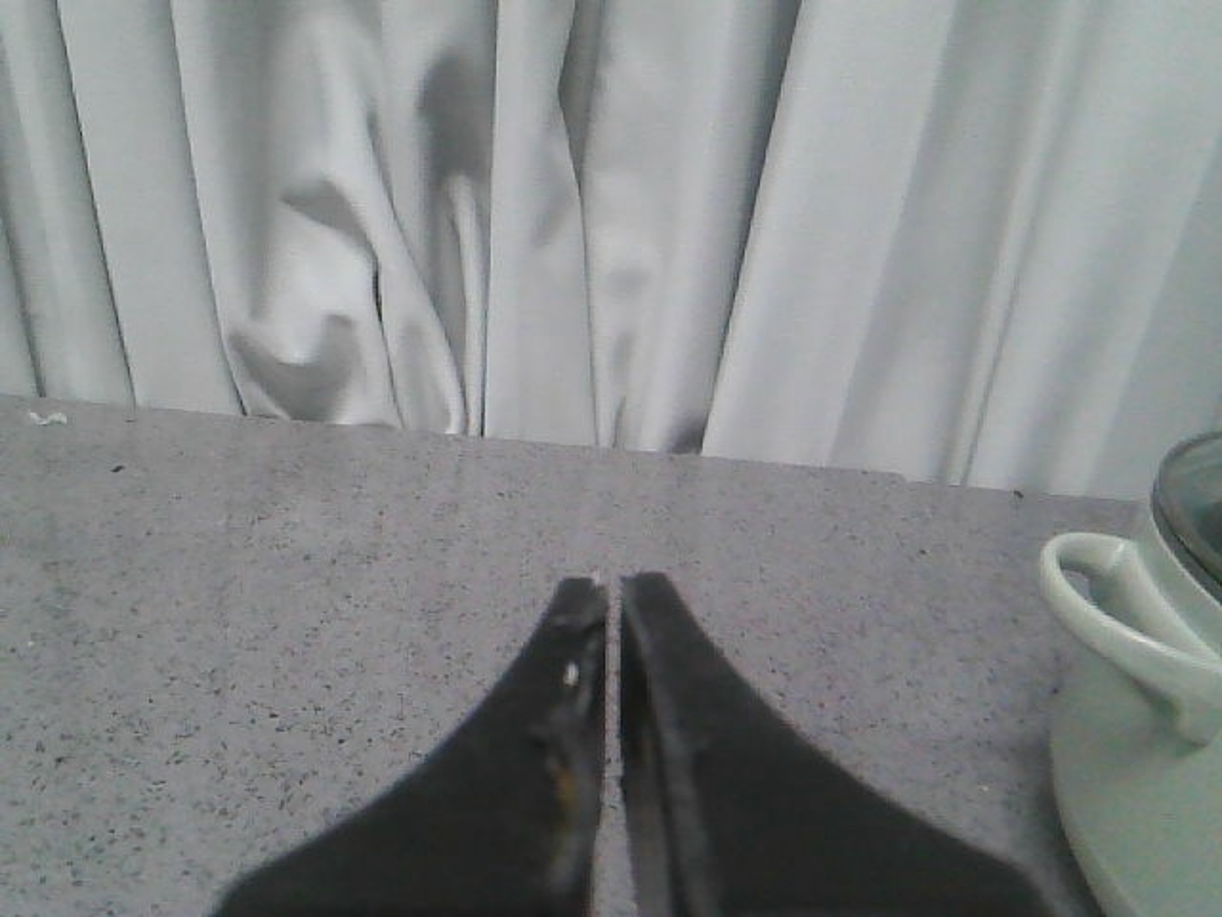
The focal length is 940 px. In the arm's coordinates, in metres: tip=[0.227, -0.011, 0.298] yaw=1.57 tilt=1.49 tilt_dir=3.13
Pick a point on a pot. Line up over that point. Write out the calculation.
Pot: at (1138, 705)
Where the gripper would land: below the picture
Error right in the picture ≈ 0.177 m
Error up in the picture ≈ 0.130 m
Picture right, in the arm's axes = (cos(yaw), sin(yaw)) = (cos(1.57), sin(1.57)) = (0.001, 1.000)
Picture up, in the arm's axes = (-sin(yaw), cos(yaw)) = (-1.000, 0.001)
Move = error right × picture right + error up × picture up = 0.177 × (0.001, 1.000) + 0.130 × (-1.000, 0.001) = (-0.130, 0.177) m
Goal = tip + move = (0.227, -0.011) + (-0.130, 0.177) = (0.097, 0.166) m
Length of the move = √((-0.130)² + 0.177²) = 0.220 m
Lined up already (within 0.02 m)? 0.220 ≥ 0.02, so no
